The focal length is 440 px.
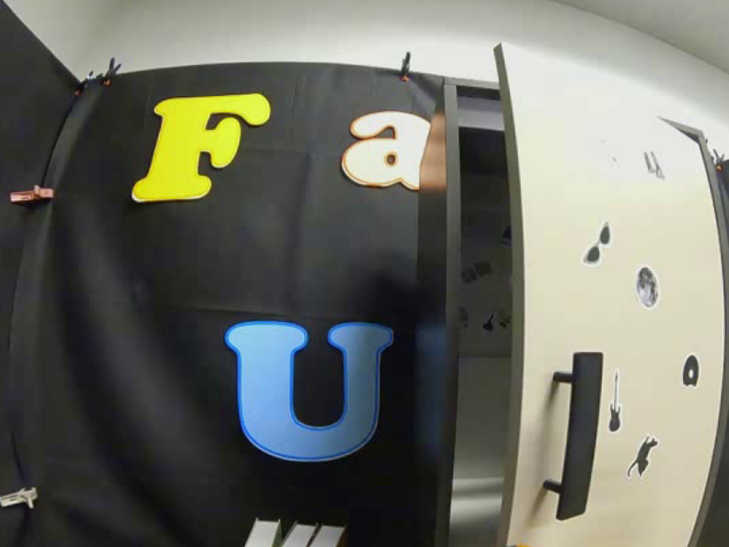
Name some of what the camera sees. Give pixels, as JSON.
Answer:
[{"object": "cabinet door", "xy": [609, 400]}]

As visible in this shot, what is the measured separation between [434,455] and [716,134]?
5.106 ft

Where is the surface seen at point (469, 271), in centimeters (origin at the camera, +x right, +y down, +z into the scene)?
(18.9, -0.8, 76.6)

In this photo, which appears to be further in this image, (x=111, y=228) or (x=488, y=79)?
(x=488, y=79)

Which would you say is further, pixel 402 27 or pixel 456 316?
pixel 402 27

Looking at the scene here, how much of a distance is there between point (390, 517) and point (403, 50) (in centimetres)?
128.9

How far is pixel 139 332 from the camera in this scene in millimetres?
749

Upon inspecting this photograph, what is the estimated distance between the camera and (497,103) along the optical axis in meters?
0.542

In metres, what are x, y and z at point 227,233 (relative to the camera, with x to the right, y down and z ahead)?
(-0.271, -0.098, 0.836)

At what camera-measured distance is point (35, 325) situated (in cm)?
66.3

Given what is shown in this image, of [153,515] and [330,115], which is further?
[330,115]

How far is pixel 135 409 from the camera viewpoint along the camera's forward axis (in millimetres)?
705

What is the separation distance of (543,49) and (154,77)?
3.518 feet

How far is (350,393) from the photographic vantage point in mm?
809

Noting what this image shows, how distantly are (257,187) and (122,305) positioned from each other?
37.8 cm

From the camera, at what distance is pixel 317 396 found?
2.625ft

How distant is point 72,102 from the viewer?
0.801 meters

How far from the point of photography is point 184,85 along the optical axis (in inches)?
35.19
